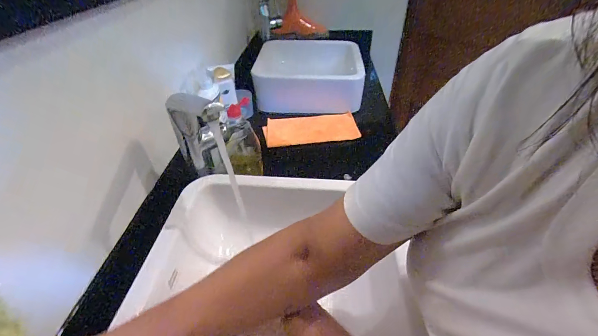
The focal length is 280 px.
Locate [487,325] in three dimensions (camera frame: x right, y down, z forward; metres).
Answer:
(0.140, 0.117, 0.212)

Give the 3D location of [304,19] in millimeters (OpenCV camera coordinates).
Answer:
(22, -657, 1256)

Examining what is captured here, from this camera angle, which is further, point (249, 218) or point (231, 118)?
point (231, 118)

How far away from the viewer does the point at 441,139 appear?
0.680 feet

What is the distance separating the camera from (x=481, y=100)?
18.5cm

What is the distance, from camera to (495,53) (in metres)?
0.19

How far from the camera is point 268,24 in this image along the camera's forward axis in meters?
1.26

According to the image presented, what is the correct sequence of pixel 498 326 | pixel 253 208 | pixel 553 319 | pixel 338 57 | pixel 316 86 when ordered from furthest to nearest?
pixel 338 57, pixel 316 86, pixel 253 208, pixel 498 326, pixel 553 319

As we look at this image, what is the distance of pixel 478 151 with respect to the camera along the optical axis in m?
0.19

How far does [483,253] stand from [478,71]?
132 mm

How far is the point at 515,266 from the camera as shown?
0.20 meters

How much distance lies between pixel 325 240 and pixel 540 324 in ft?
0.58

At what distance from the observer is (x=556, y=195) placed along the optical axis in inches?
6.49

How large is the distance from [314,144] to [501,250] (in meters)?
0.68

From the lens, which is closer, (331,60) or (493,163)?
(493,163)

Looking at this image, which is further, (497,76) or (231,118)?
(231,118)

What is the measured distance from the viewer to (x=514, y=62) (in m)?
0.17

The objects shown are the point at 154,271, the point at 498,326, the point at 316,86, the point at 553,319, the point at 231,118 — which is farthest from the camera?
the point at 316,86

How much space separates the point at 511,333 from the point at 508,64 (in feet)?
0.59

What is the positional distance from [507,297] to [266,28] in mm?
1347

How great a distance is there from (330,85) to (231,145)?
498mm

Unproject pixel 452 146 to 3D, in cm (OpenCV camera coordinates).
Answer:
(10.8, -1.5, 19.9)

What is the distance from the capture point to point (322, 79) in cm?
93.7
